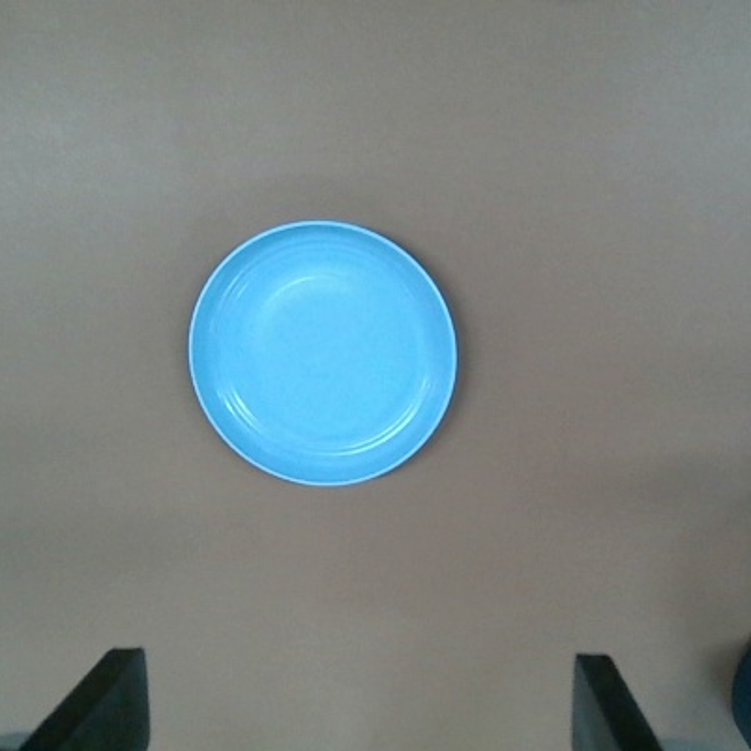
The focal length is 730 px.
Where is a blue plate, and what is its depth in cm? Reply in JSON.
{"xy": [321, 330], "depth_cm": 55.2}
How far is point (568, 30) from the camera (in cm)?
50.2
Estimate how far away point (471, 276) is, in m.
0.546
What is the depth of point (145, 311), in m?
0.558
